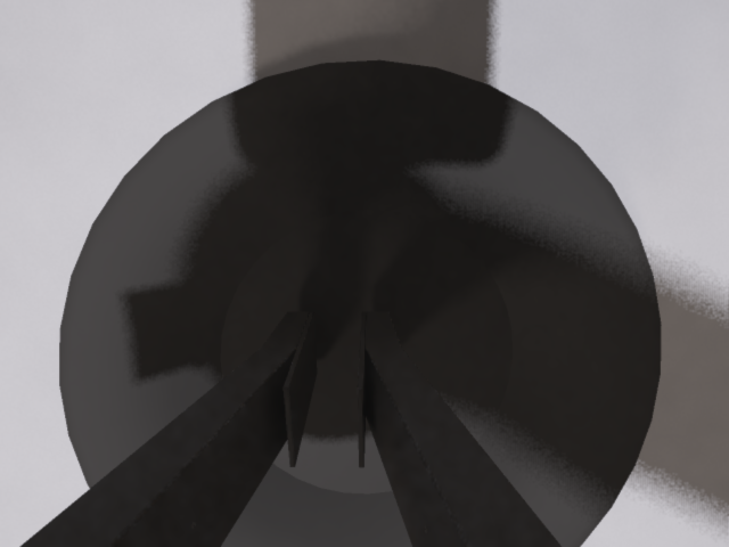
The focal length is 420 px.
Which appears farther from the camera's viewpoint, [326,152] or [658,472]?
[658,472]

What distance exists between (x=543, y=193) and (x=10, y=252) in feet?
0.454

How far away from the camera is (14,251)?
0.361 feet

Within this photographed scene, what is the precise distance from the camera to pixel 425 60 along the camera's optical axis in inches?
4.39

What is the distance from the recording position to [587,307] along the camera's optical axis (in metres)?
0.109

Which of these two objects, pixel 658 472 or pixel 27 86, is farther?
pixel 658 472

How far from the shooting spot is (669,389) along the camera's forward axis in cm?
12.9

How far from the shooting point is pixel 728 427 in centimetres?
13.2

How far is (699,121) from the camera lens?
119 millimetres

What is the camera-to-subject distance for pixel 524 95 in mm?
115

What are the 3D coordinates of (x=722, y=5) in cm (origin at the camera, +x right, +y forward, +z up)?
(9.9, 11.5, 7.4)

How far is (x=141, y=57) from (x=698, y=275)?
167 mm

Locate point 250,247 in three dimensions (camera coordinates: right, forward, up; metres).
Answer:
(-0.030, 0.108, 0.007)

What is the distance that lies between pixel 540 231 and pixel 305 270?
6.2 centimetres

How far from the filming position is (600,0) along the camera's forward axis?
0.113m

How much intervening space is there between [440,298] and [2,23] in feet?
0.429

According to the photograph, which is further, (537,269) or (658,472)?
(658,472)
